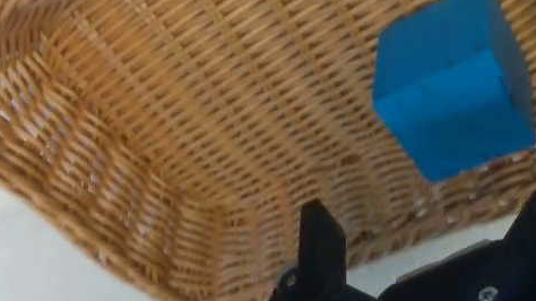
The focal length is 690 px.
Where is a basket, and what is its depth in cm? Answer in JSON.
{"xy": [174, 105], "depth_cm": 33.5}
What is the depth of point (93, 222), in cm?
34.0
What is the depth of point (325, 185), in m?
0.355
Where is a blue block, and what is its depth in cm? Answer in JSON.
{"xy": [454, 91], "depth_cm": 25.5}
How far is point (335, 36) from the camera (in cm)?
30.3
